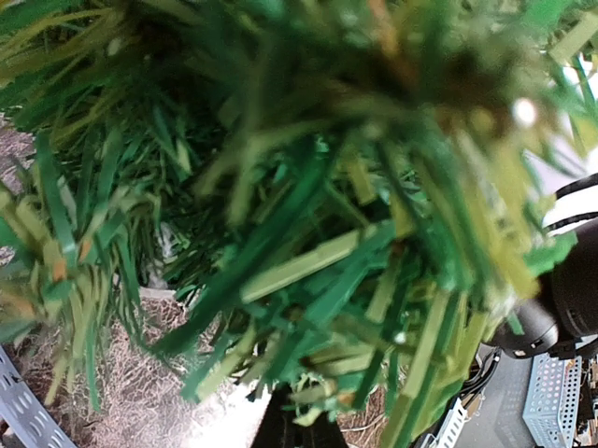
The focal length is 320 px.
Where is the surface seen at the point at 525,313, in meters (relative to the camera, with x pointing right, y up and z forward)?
(0.123, -0.046, 0.133)

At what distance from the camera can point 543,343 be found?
5.18 inches

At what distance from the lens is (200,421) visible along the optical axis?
0.655 ft

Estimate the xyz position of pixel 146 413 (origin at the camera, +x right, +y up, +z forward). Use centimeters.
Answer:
(-10.1, -13.2, 18.2)

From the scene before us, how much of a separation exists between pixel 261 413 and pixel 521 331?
197 millimetres

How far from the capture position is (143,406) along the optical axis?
7.21 inches

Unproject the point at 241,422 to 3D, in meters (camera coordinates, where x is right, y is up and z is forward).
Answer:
(-0.038, -0.153, 0.215)

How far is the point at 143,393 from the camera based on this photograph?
187mm

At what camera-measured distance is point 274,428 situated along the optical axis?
0.065 m

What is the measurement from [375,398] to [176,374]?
0.198 meters

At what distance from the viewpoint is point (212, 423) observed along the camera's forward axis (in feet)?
0.668

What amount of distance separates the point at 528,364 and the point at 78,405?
2.472 feet

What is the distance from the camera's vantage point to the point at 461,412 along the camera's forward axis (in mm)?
346

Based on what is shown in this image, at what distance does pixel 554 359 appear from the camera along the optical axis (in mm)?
470

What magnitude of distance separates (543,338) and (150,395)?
25.1 cm

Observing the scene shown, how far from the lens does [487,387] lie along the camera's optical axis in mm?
396

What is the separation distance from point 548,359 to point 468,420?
1.059 feet
